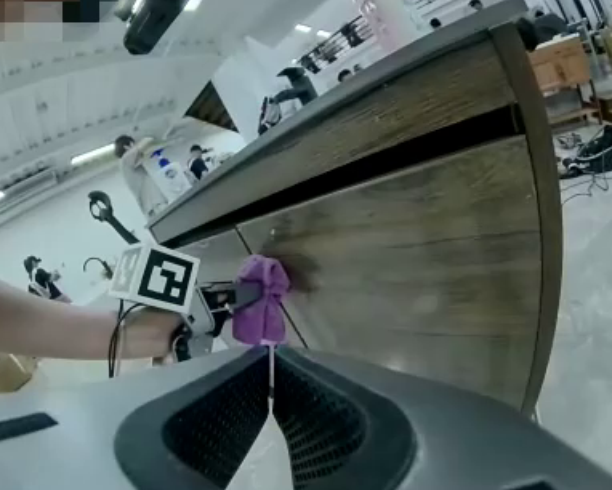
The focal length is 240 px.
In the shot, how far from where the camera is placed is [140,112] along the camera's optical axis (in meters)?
3.341

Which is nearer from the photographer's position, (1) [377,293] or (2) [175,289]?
(2) [175,289]

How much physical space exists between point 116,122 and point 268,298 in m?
4.683

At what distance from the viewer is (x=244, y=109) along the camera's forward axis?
343.2 centimetres

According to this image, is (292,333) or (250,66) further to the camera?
(250,66)

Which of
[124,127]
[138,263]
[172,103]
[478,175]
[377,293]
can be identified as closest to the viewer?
[478,175]

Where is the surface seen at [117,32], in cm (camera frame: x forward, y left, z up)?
(154.9, 191.5, 224.6)

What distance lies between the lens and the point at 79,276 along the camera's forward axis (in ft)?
10.799

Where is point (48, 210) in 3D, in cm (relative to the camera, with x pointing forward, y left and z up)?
(301.3, 471.3, 57.0)

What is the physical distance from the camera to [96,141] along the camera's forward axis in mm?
3019

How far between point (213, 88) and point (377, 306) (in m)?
4.722

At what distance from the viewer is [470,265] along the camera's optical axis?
8.54 inches

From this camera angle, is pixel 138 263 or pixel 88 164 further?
pixel 88 164

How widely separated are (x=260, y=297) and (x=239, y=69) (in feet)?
12.706

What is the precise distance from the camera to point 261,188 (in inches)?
11.68

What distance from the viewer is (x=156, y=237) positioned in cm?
59.4

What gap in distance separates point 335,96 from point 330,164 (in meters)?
0.065

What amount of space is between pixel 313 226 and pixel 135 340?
242mm

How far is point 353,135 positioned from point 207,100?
4947mm

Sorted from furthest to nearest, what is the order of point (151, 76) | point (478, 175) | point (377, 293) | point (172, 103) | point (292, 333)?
point (172, 103)
point (151, 76)
point (292, 333)
point (377, 293)
point (478, 175)

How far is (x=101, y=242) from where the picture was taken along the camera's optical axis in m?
3.669

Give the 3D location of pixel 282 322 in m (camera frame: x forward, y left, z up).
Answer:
(0.370, 0.034, -0.121)

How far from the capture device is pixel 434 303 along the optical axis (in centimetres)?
26.2
